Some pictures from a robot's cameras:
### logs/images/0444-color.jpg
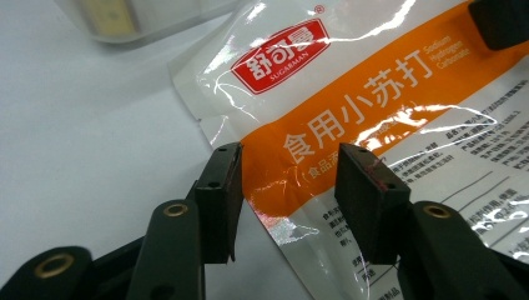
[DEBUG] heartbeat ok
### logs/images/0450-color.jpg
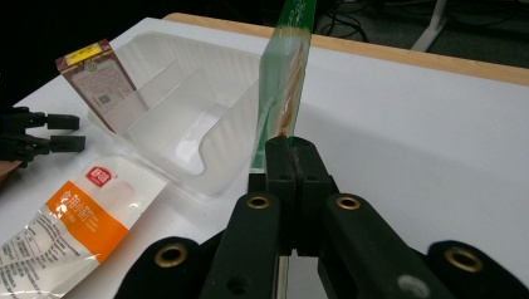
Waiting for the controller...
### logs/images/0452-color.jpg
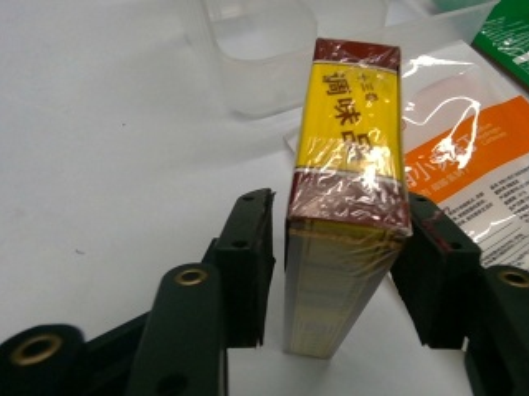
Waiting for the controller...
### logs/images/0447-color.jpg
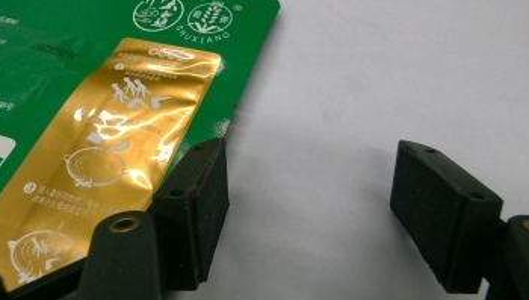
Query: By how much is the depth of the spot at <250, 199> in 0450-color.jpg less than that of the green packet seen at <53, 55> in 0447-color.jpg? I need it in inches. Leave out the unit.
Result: 2
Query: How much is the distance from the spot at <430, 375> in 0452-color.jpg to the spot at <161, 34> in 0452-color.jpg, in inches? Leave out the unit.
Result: 12
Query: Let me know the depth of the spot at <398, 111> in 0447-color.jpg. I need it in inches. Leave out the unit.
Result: 5
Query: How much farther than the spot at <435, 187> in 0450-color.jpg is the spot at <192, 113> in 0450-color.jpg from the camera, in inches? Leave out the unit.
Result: 4
